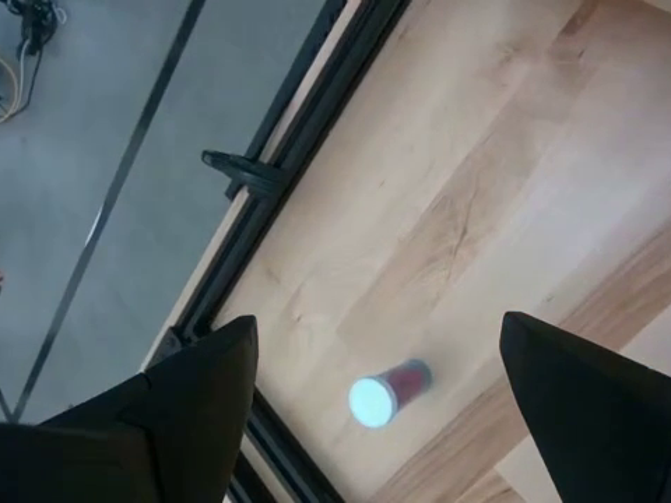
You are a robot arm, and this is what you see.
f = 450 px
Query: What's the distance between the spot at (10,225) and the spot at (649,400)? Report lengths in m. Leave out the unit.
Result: 3.09
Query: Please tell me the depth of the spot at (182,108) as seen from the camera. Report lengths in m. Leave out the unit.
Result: 1.71
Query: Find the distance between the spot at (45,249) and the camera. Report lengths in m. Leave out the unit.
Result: 2.30
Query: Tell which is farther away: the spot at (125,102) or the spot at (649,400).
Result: spot at (125,102)
